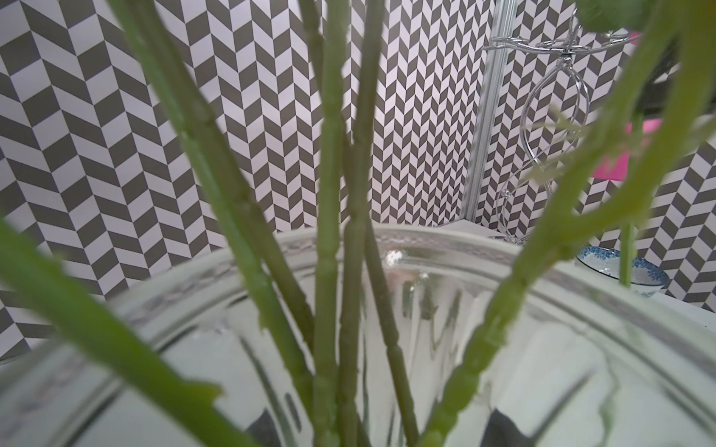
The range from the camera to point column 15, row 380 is 7.4 centimetres.
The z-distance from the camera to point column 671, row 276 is 53.7 centimetres.
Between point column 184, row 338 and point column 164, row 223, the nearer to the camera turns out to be point column 184, row 338.
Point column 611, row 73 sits 57.8 centimetres from the camera.
